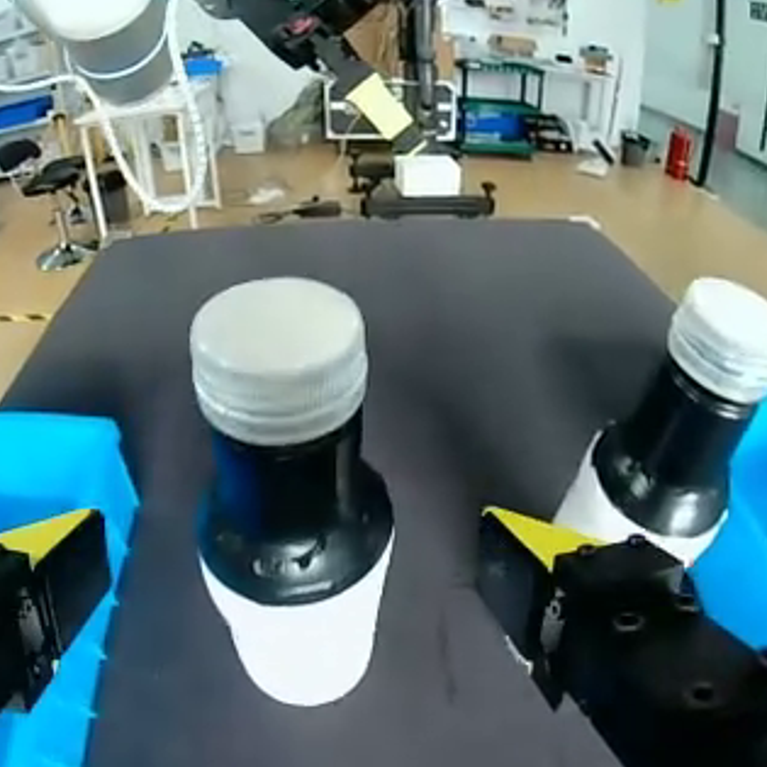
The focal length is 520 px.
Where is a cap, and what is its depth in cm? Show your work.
Position in the image: (281, 364)
Opposite edges: (193, 361), (366, 361)
Size in the image = 366 - 193 = 173 px
True size ≈ 3.6 cm
Depth = focal length · true size / size in the image = 520 · 3.6 / 173 = 10.8 cm
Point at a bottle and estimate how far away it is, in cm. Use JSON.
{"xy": [298, 510], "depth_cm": 11.9}
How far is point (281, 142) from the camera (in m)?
3.838
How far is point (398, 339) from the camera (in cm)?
44.5
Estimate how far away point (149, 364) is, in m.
0.422
